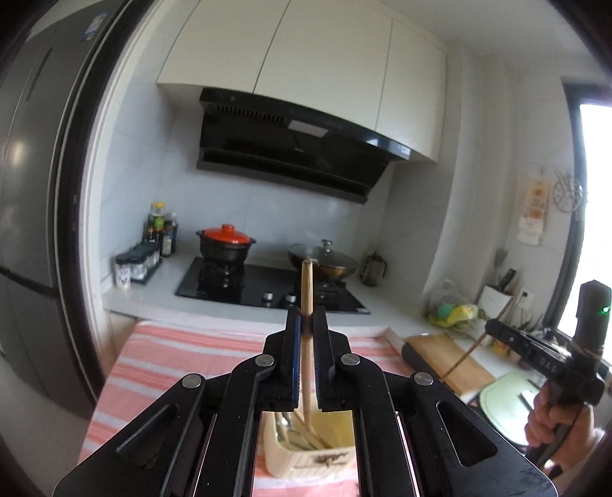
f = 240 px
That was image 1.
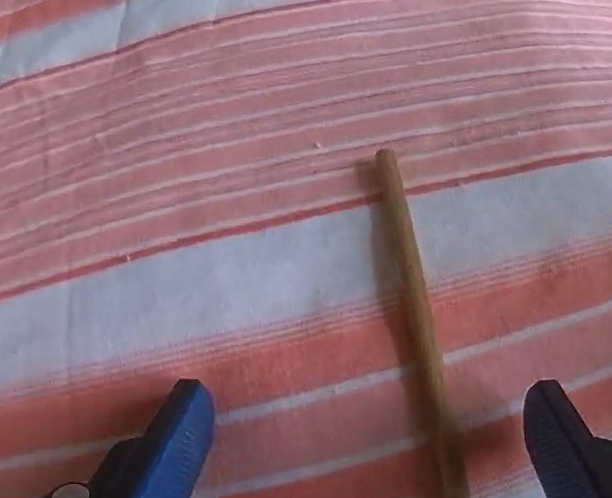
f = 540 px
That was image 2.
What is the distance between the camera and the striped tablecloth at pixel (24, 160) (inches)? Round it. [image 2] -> 6 inches
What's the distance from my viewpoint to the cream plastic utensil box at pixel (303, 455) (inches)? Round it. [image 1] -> 9 inches
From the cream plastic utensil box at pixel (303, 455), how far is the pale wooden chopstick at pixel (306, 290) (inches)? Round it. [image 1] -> 11 inches
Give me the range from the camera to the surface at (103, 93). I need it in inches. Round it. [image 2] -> 6 inches
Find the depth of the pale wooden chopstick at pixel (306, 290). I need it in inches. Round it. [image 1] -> 5 inches
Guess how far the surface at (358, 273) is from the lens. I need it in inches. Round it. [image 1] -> 55 inches
